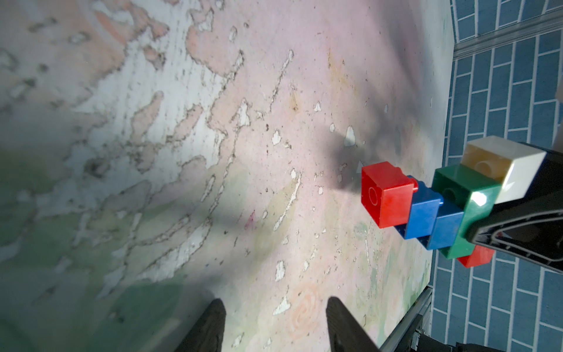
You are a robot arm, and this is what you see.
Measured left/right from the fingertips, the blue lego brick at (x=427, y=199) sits 0.097 metres right.
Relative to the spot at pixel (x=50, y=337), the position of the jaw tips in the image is higher.
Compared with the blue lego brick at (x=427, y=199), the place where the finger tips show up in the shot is lower.
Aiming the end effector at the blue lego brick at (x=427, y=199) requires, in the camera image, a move up.
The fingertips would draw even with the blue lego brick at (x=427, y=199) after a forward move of 0.047 metres.
